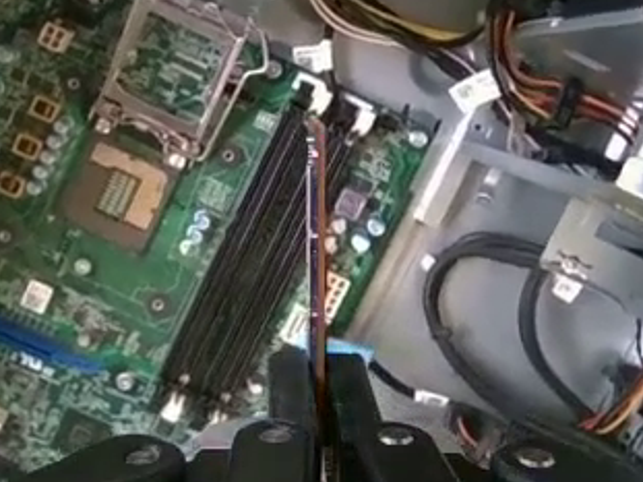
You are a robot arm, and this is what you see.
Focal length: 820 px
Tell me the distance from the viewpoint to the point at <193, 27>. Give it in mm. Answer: Looks like 324 millimeters.
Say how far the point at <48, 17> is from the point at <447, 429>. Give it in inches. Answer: Roughly 10.5 inches.
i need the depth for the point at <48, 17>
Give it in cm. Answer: The camera is 33.8 centimeters from the point at <48, 17>.
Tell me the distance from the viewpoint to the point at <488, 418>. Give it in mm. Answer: Maybe 402 millimeters.
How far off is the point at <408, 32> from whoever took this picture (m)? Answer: Around 0.359 meters.
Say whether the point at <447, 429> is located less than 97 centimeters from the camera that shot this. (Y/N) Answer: Y
